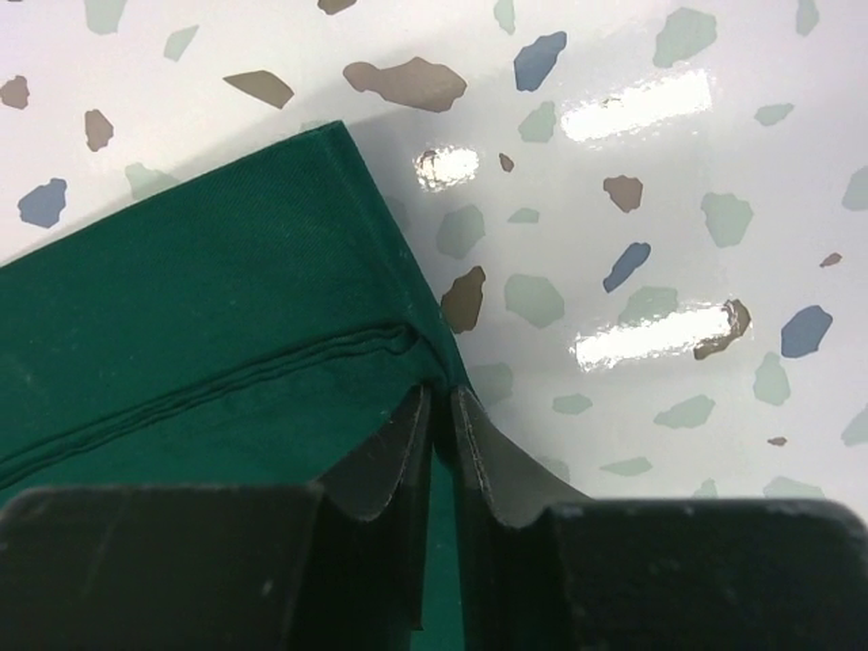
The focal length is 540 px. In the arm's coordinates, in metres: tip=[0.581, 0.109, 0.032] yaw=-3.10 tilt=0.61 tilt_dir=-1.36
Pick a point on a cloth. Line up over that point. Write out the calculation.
Cloth: at (227, 331)
Spot straight below the gripper: (443, 386)
Error right in the picture ≈ -0.066 m
Error up in the picture ≈ 0.015 m
Picture right, in the arm's axes = (cos(yaw), sin(yaw)) = (cos(-3.10), sin(-3.10)) = (-0.999, -0.042)
Picture up, in the arm's axes = (-sin(yaw), cos(yaw)) = (0.042, -0.999)
Move = error right × picture right + error up × picture up = -0.066 × (-0.999, -0.042) + 0.015 × (0.042, -0.999) = (0.067, -0.012) m
Goal = tip + move = (0.581, 0.109) + (0.067, -0.012) = (0.648, 0.097) m
Distance to move = √(0.067² + (-0.012)²) = 0.068 m
Lined up before the move (within 0.02 m)? 0.068 ≥ 0.02, so no
